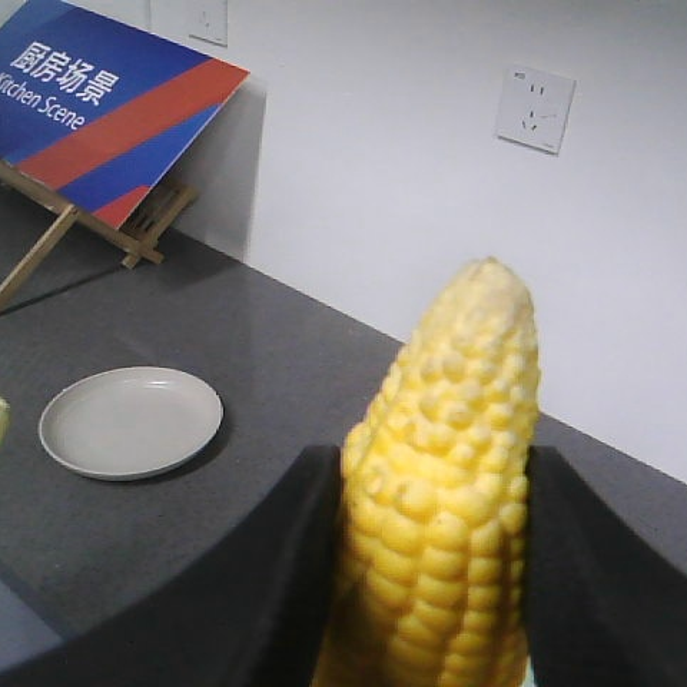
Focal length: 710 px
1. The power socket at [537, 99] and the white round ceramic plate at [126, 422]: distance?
Roughly 63.3 centimetres.
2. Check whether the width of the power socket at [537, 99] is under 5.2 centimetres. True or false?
False.
